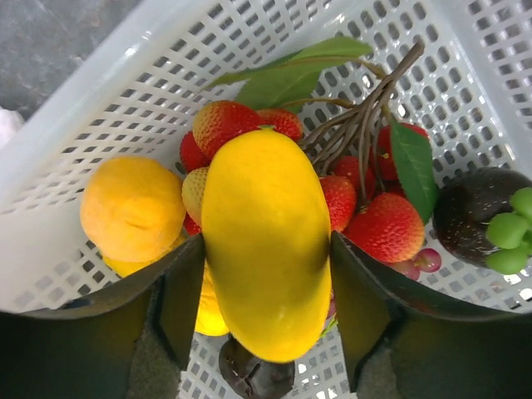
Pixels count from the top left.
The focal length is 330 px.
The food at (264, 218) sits 13 cm from the camera.
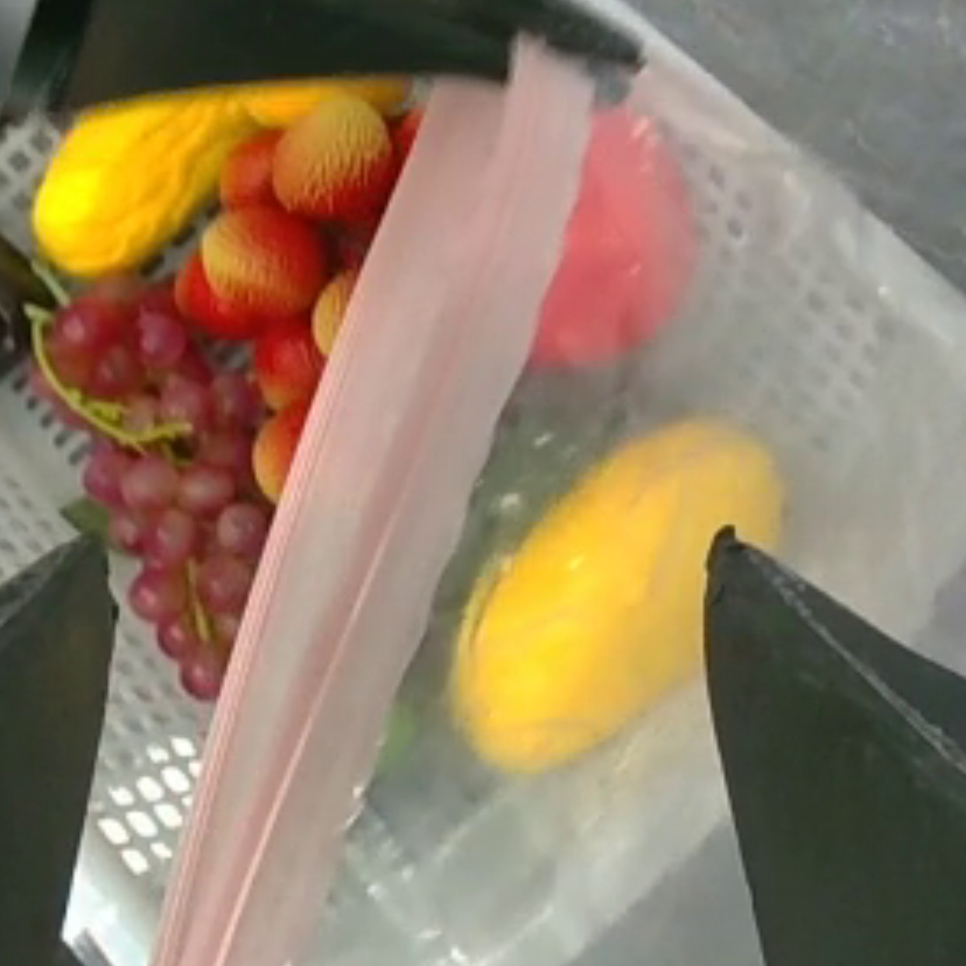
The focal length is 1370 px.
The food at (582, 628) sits 37 cm from the camera.
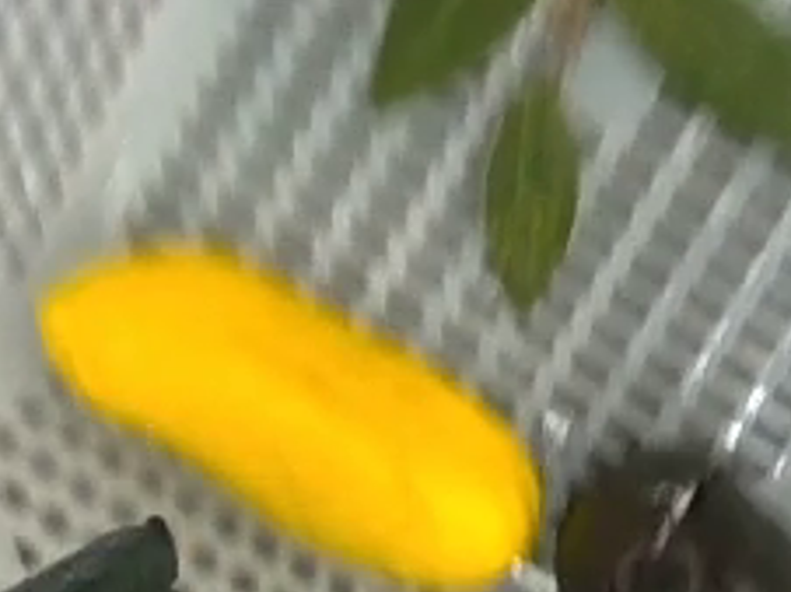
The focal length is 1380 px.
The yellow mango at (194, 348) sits 30 cm from the camera.
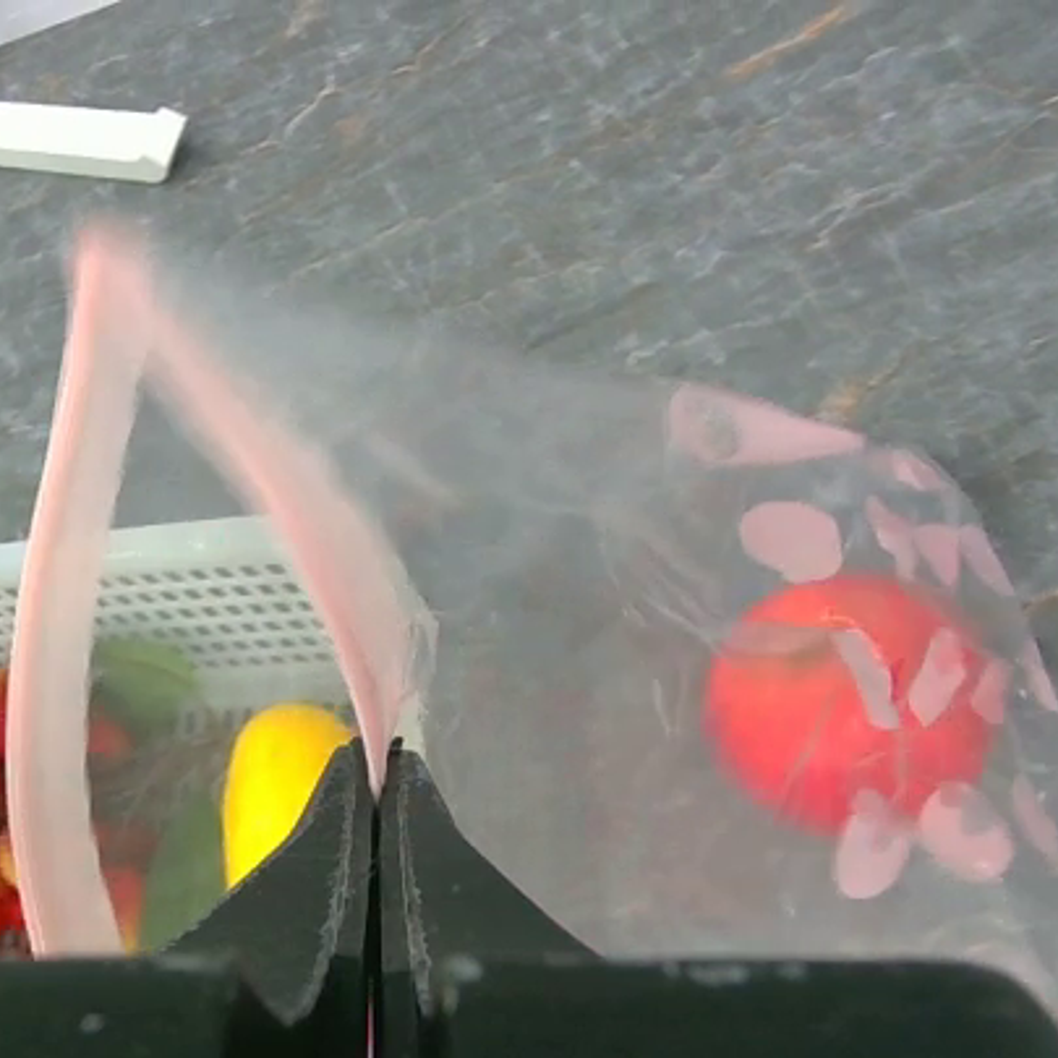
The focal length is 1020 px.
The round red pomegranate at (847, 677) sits 35 cm from the camera.
